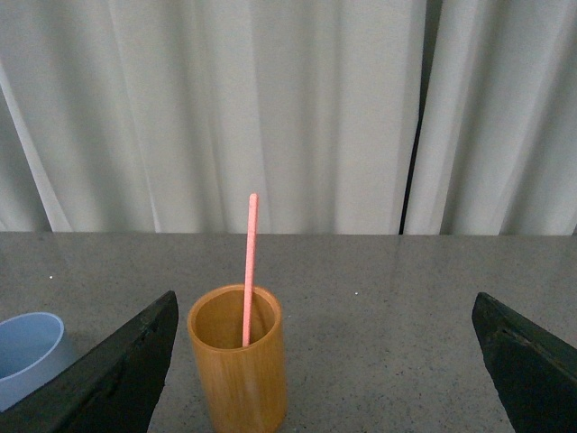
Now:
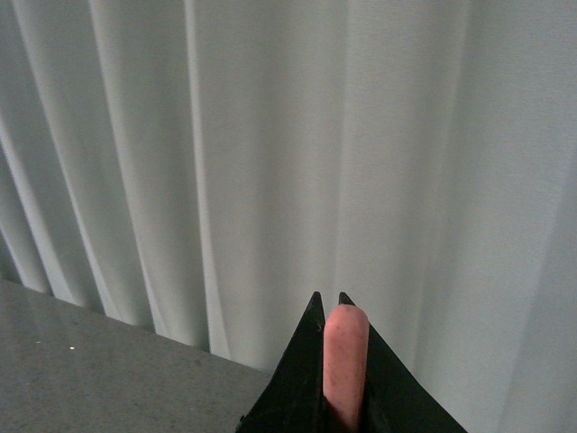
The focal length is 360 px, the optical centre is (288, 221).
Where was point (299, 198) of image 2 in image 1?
[96, 67]
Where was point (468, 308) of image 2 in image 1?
[229, 125]
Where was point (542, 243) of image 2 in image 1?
[251, 61]
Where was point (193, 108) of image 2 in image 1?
out of view
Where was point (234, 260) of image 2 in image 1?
[50, 128]
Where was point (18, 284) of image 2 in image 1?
out of view
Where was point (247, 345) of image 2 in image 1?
[83, 212]
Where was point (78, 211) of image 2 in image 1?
out of view
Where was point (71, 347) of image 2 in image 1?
out of view
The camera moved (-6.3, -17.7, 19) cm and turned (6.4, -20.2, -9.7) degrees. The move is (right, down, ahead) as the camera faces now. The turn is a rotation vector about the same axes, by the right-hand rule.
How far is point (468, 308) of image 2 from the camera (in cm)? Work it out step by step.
In image 1: (229, 125)
Lens distortion: small
With the camera's turn undone = (229, 125) rotated by (-6.4, 20.2, 9.7) degrees = (370, 169)
Parallax in y = 169 − 308 = -139 px
Pixels from centre = 169 − 221 = -52 px
Depth = (focal length × move down − pixels from centre × move ahead) / parallax = (360 × (-17.7) − (-52) × 19) / (-139) = (-6372 − (-988)) / (-139) = -5384 / (-139) = 38.7 cm
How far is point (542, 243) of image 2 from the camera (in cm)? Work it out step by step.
In image 1: (251, 61)
Lens distortion: small
With the camera's turn undone = (251, 61) rotated by (-6.4, 20.2, 9.7) degrees = (403, 109)
Parallax in x = 403 − 542 = -139 px
Pixels from centre = 403 − 288 = 115 px
Depth = (focal length × move right − pixels from centre × move ahead) / parallax = (360 × (-6.3) − 115 × 19) / (-139) = (-2268 − 2185) / (-139) = -4453 / (-139) = 32.0 cm
